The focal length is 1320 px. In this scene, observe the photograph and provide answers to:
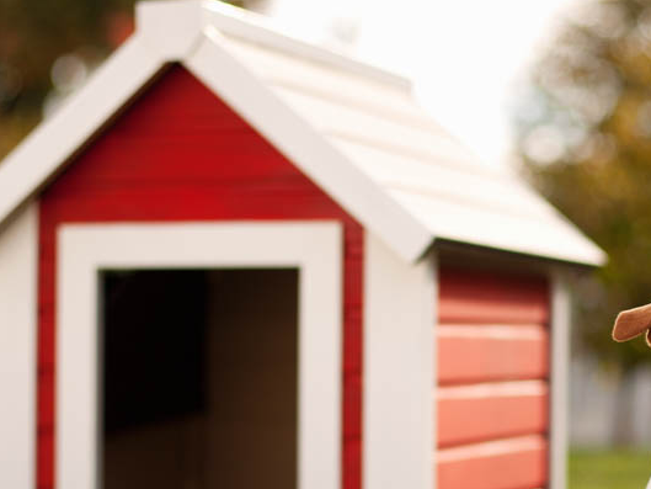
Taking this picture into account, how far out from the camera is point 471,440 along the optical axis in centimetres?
488

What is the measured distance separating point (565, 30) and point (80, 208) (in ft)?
71.8

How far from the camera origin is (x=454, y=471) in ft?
15.4

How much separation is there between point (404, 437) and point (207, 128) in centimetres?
133

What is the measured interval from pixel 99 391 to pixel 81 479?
1.27 feet

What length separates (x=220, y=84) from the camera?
470 centimetres

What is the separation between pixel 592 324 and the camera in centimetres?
1358

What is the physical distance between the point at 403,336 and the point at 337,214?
1.60 feet

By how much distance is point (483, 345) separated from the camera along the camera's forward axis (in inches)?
197

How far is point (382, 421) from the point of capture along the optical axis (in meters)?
4.53

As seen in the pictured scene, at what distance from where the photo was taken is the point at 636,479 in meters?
10.0

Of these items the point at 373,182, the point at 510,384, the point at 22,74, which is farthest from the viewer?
the point at 22,74

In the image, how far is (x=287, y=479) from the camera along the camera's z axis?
666 centimetres

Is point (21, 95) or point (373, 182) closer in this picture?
point (373, 182)

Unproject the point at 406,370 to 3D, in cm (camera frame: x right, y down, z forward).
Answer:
(28, 43, 452)

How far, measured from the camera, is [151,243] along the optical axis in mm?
4857

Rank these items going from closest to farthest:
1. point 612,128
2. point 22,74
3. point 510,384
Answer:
1. point 510,384
2. point 612,128
3. point 22,74

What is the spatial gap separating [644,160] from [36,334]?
11.1 meters

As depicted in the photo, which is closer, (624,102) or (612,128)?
(612,128)

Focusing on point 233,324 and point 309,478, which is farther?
point 233,324

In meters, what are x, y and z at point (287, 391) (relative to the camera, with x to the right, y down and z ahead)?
(-0.19, 0.74, 6.69)

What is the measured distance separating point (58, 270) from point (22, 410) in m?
0.54

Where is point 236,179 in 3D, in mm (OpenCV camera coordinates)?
(-314, -231, 4787)
